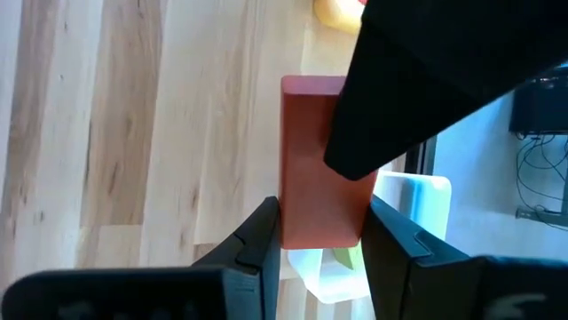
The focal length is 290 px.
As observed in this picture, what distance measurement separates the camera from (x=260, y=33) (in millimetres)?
295

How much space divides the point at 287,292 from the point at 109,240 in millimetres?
190

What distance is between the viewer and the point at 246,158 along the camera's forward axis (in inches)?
11.51

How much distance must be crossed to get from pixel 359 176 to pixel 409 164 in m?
0.362

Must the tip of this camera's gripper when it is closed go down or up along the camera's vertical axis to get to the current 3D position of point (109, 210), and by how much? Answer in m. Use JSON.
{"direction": "down", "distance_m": 0.021}

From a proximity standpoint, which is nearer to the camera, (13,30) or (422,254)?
(422,254)

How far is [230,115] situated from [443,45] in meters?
0.248

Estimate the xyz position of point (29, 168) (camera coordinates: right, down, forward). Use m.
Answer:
(-0.187, 0.005, 0.205)

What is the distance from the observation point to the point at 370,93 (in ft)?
0.211

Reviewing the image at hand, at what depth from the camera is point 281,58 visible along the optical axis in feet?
1.016

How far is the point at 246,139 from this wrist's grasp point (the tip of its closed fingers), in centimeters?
19.4

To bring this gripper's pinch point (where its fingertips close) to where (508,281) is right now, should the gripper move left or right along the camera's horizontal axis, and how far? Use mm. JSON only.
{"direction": "right", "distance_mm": 20}

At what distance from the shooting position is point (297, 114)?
8.1 cm

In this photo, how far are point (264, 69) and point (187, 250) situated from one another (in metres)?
0.193

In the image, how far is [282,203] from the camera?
9.4 cm

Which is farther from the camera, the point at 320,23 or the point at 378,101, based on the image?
the point at 320,23

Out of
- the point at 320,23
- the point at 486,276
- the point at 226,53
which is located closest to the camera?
the point at 486,276

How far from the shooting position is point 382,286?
0.258 feet

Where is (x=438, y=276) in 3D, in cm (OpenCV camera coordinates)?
(2.9, 2.2, 5.4)

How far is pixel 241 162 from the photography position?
0.290 meters

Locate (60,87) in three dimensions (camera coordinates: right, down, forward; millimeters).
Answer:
(-170, -55, 212)

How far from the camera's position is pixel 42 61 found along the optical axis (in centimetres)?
20.6

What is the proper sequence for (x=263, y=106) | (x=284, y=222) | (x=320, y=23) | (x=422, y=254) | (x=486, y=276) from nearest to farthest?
(x=486, y=276)
(x=422, y=254)
(x=284, y=222)
(x=263, y=106)
(x=320, y=23)

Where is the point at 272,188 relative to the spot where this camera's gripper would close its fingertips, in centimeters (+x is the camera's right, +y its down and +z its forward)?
(-2.7, 1.0, 20.1)

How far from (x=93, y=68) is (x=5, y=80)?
53mm

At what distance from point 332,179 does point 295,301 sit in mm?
287

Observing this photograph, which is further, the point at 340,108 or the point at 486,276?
the point at 340,108
